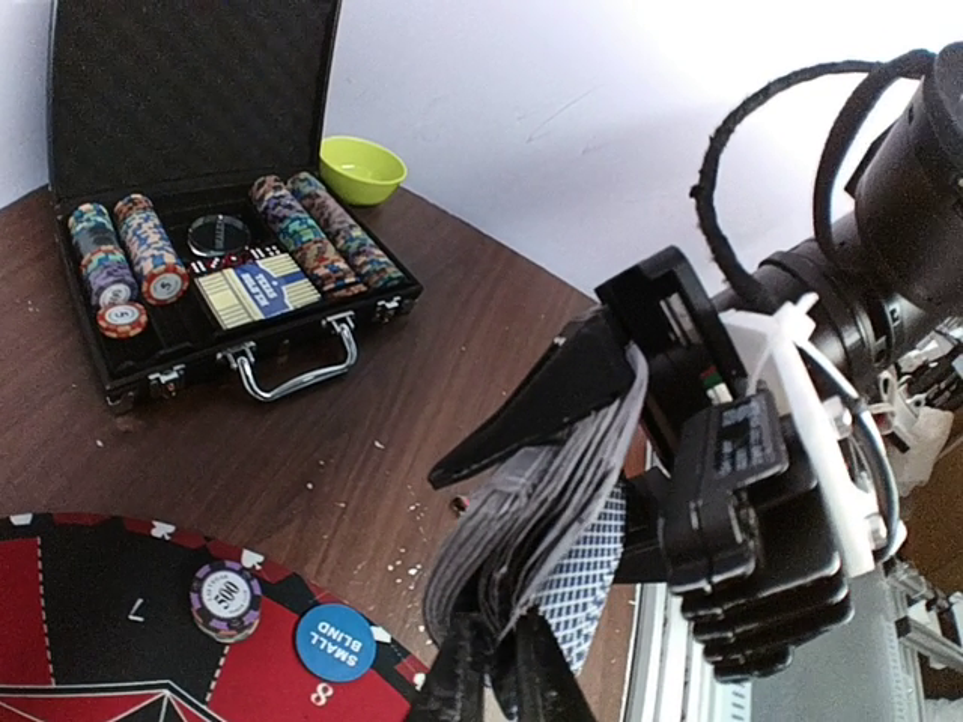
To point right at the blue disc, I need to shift 9.6 cm to the left and 16.4 cm down.
